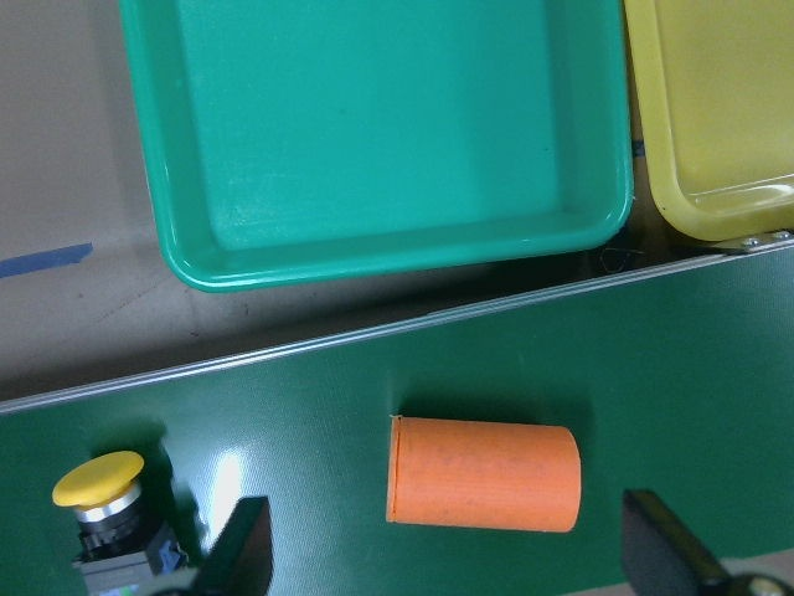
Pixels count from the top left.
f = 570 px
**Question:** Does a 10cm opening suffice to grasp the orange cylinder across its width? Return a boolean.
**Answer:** true

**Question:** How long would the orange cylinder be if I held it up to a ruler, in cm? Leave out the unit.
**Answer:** 8.2

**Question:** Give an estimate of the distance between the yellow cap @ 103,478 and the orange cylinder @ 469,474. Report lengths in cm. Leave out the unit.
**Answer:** 16.3

